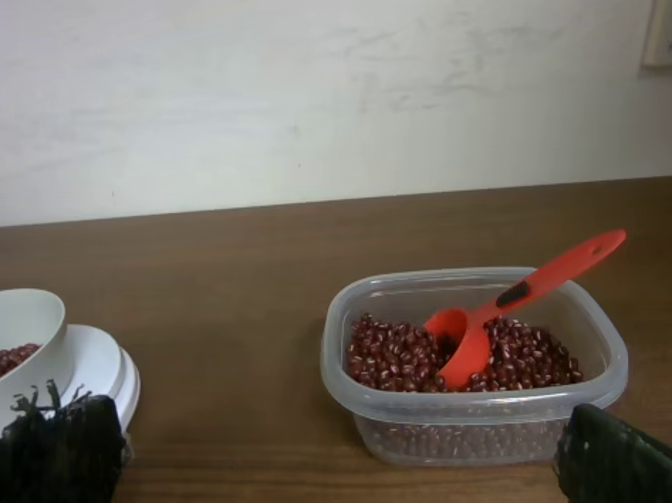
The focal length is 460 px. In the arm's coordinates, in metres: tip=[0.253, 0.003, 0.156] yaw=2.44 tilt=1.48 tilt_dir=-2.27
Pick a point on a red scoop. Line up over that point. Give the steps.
Red scoop: at (526, 293)
Where the gripper would land: below the picture
Gap right in the picture ≈ 0.089 m
Gap up in the picture ≈ 0.142 m
Picture right, in the arm's axes = (cos(yaw), sin(yaw)) = (cos(2.44), sin(2.44)) = (-0.764, 0.645)
Picture up, in the arm's axes = (-sin(yaw), cos(yaw)) = (-0.645, -0.764)
Move = gap right * picture right + gap up * picture up = 0.089 * (-0.764, 0.645) + 0.142 * (-0.645, -0.764) = (-0.160, -0.051) m
New position = tip + move = (0.253, 0.003) + (-0.160, -0.051) = (0.093, -0.048) m
Length of the move = sqrt((-0.160)^2 + (-0.051)^2) = 0.168 m
Already lined up (within 0.02 m)? 0.168 >= 0.02, so no
